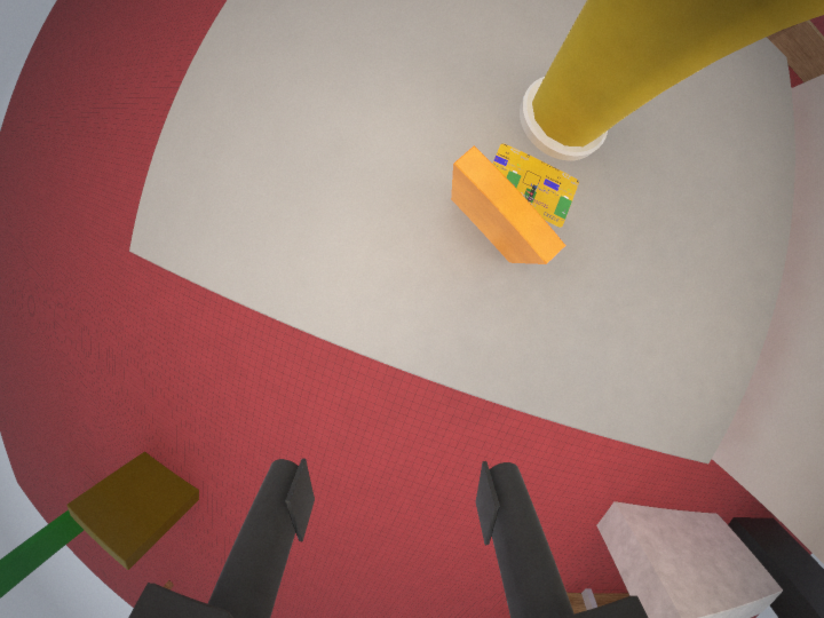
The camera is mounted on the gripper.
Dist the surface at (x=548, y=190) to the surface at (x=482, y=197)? 14.0 cm
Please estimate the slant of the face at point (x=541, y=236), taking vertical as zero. 90°
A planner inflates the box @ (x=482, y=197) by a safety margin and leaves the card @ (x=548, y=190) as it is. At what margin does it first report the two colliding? 1.1 cm
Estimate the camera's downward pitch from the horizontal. 80°
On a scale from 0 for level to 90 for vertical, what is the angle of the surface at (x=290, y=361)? 0°
